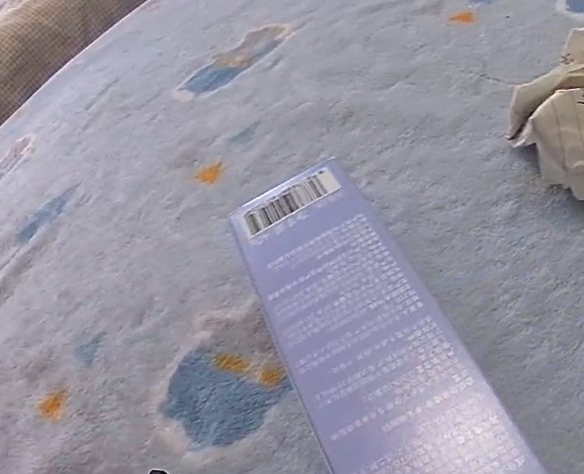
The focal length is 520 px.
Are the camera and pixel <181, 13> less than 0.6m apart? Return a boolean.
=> True
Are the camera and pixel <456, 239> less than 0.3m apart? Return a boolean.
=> True
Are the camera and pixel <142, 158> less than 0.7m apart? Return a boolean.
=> True
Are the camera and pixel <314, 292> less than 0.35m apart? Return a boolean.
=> True
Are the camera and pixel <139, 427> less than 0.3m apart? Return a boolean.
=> True
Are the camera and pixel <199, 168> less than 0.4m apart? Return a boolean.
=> True
